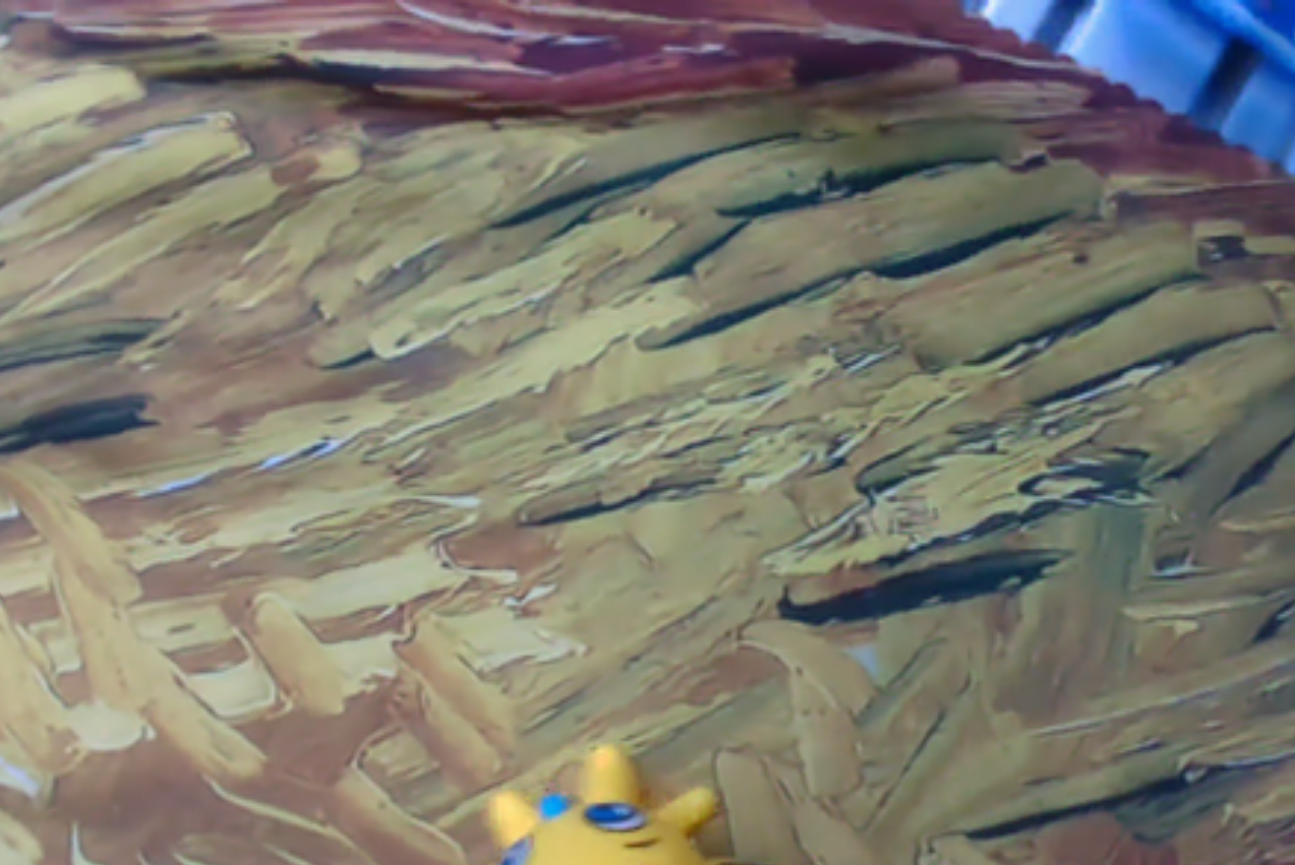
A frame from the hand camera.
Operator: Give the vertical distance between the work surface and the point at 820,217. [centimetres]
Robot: 0.0
